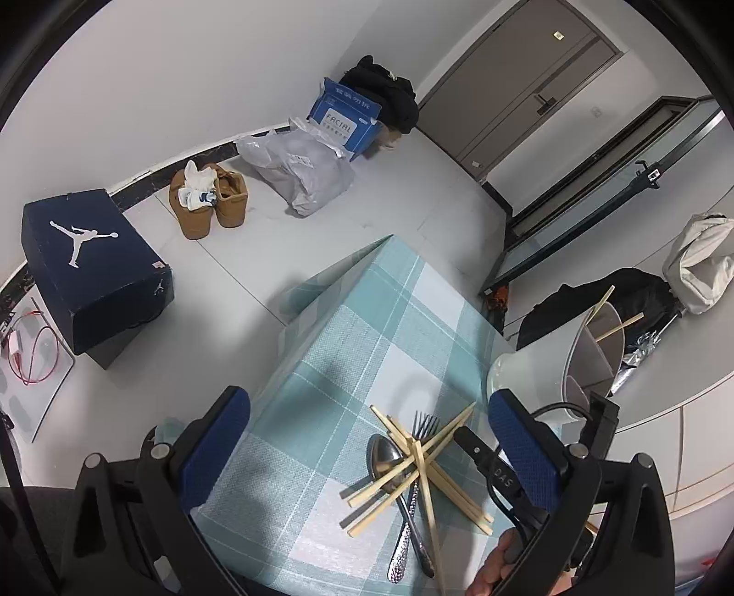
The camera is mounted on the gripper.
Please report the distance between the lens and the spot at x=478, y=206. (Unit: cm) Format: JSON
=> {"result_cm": 178.3}
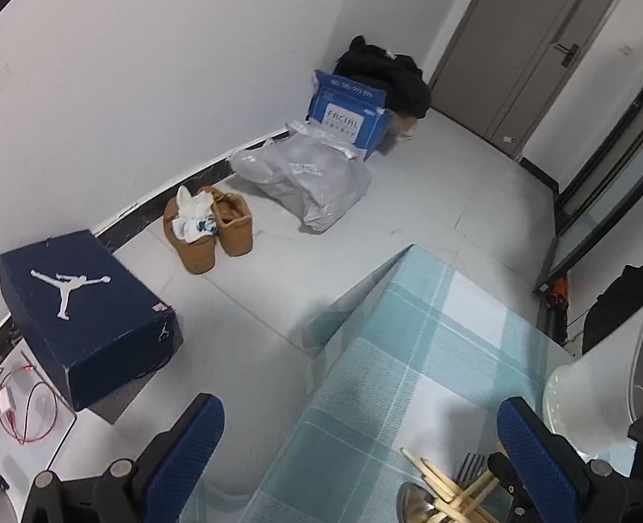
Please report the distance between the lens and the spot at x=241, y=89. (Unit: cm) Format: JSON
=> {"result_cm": 80.8}
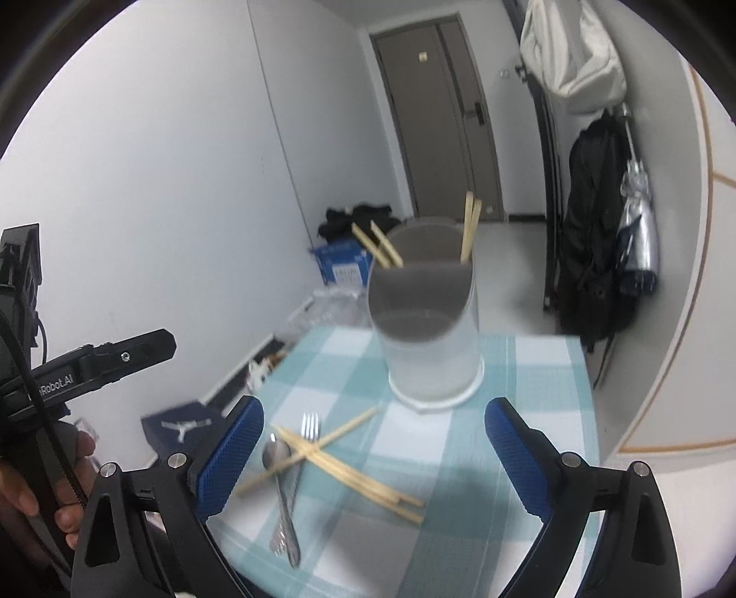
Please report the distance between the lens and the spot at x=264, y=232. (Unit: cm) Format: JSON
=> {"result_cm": 111.4}
